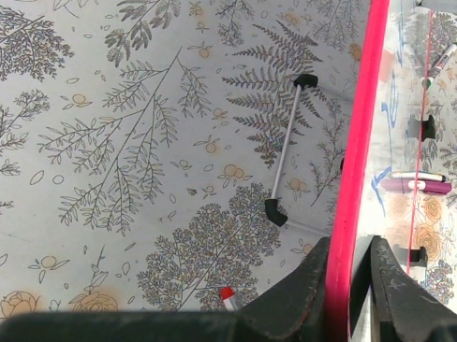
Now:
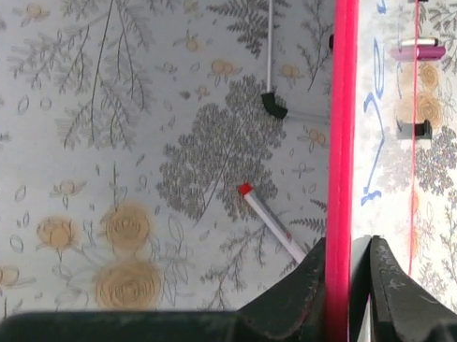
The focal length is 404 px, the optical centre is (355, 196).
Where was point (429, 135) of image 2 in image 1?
[424, 264]
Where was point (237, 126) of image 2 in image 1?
[234, 229]
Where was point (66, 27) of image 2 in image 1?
[102, 116]
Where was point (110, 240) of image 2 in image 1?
hidden
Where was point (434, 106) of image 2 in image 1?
[434, 239]
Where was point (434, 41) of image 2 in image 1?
[441, 177]
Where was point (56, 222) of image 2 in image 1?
[24, 296]
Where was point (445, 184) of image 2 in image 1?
hidden
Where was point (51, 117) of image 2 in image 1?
[59, 192]
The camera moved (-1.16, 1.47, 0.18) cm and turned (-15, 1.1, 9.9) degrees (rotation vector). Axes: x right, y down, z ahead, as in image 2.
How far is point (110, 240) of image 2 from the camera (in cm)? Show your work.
Match in image 1: hidden, so can't triangulate
Estimated depth ≈ 26.6 cm
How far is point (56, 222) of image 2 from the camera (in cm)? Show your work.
Match in image 1: (24, 296)
Lens distortion: too large to triangulate
Estimated depth ≈ 25.1 cm
